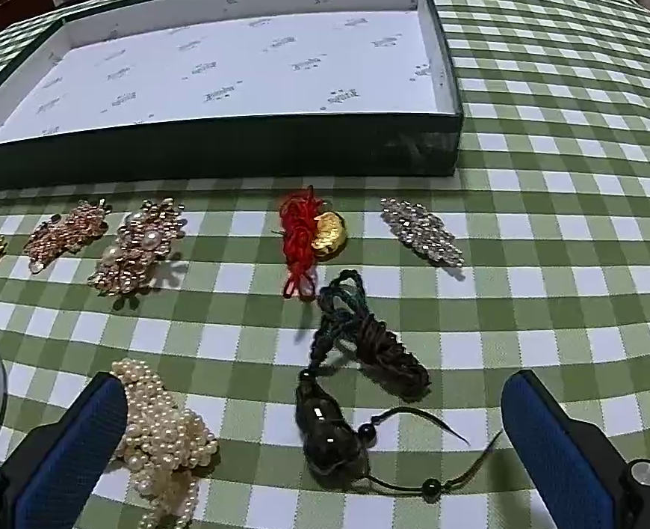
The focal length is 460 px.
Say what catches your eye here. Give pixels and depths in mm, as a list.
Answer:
- tray (204,156): 205 mm
- green-checked table (614,214): 184 mm

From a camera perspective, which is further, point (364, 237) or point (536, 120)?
point (536, 120)

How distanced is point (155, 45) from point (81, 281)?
23.6cm

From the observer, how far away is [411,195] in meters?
0.201

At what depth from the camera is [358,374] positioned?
0.152 m

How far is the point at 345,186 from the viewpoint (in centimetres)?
20.7

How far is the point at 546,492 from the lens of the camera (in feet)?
0.275

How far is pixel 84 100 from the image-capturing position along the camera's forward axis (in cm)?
28.7

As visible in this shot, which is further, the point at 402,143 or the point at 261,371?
the point at 402,143

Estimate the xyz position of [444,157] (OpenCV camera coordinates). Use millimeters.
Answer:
(52, -46, 194)

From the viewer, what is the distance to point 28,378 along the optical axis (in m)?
0.157

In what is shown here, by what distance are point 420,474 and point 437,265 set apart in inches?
3.16

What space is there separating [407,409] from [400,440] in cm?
1.1

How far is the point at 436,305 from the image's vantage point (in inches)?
6.52

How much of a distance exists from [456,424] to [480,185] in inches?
4.39

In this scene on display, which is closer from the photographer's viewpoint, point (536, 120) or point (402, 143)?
point (402, 143)

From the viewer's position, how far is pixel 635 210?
184 millimetres

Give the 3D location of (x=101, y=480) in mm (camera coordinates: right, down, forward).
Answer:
(-75, 74, 132)
